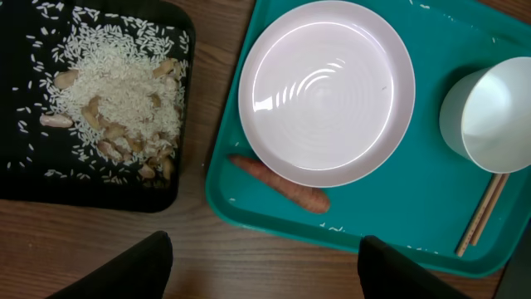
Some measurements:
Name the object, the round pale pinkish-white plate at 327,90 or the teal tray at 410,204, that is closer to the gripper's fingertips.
The round pale pinkish-white plate.

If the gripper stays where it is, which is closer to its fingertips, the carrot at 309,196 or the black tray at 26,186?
The carrot.

